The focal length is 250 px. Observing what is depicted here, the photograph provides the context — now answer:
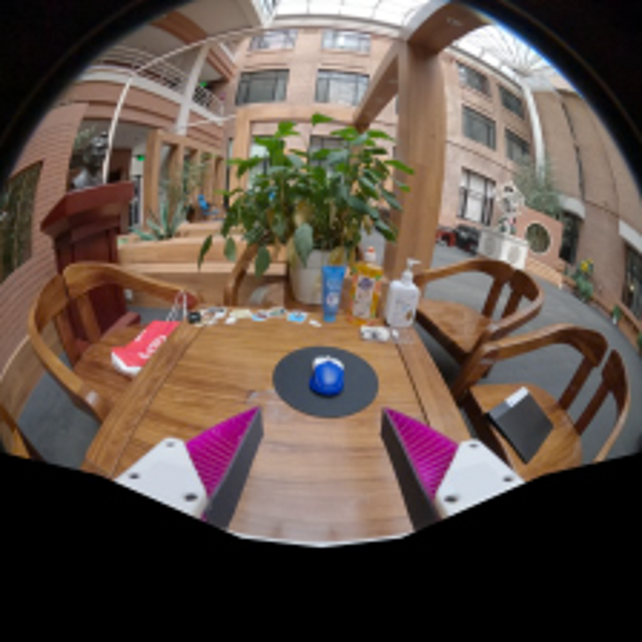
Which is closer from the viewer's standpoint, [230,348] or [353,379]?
[353,379]

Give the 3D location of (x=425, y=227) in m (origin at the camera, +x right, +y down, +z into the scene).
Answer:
(0.729, -0.648, 1.566)

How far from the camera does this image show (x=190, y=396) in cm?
40.7

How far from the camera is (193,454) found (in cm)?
8.9

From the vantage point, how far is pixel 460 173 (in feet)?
17.266

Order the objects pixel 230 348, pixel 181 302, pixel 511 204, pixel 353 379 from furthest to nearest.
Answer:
pixel 511 204 → pixel 181 302 → pixel 230 348 → pixel 353 379

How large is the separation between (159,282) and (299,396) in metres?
0.783

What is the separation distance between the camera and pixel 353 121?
348.3 centimetres

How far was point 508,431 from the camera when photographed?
1.672ft

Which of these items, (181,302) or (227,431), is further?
(181,302)

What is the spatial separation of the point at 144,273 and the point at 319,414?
1.985 meters

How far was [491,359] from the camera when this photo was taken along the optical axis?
690 mm

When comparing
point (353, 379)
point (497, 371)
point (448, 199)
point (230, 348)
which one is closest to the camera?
point (353, 379)

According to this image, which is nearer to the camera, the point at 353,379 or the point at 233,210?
the point at 353,379

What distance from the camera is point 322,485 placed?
29.1 cm

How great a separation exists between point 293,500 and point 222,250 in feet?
6.815

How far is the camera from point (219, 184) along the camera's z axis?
653.1 centimetres

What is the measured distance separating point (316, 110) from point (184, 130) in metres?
3.638

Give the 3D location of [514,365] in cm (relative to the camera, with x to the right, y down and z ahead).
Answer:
(150.3, 35.1, 149.2)

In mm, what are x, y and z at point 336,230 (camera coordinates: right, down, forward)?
(67, -392, 1049)

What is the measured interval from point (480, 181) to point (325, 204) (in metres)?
7.308

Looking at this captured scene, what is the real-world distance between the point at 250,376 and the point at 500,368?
1.762m

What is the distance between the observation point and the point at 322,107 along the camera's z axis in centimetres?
342.4
